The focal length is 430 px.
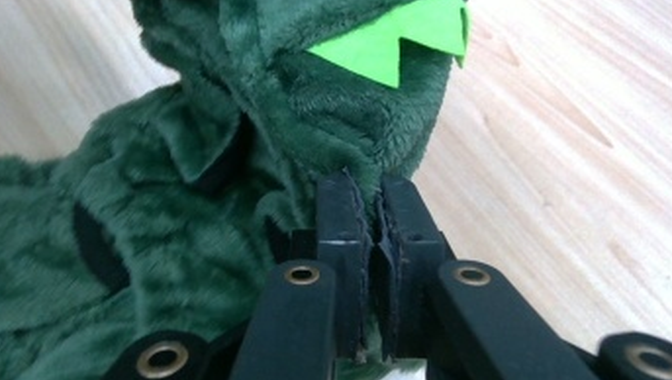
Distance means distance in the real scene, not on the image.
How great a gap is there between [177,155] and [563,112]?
8.42 inches

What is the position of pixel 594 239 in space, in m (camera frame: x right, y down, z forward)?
(0.127, 0.024, 0.211)

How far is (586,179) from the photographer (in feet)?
0.747

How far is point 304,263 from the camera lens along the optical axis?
0.232 feet

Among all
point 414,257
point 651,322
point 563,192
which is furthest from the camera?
point 563,192

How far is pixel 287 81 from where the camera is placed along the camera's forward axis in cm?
9.3

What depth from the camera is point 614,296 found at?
19.9 centimetres

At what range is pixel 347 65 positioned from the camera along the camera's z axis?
8.9cm

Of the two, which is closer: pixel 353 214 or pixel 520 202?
pixel 353 214

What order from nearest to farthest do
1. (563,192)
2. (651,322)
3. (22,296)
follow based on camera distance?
(22,296), (651,322), (563,192)

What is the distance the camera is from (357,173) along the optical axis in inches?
3.59

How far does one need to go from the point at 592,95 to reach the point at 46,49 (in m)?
0.313

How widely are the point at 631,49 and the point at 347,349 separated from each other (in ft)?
1.017

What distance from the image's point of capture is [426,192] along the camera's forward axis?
0.210m

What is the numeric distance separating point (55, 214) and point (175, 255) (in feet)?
0.162

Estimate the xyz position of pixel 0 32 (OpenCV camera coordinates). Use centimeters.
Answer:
(-18.0, -8.5, 22.0)

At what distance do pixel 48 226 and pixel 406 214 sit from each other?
0.140 metres

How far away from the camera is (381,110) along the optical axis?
8.8cm

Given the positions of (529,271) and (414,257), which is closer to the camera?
(414,257)

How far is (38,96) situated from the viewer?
206 millimetres

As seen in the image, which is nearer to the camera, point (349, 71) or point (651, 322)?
point (349, 71)

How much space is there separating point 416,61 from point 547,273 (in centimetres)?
14.8

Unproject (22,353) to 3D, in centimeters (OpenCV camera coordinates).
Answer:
(-10.5, 5.5, 14.0)
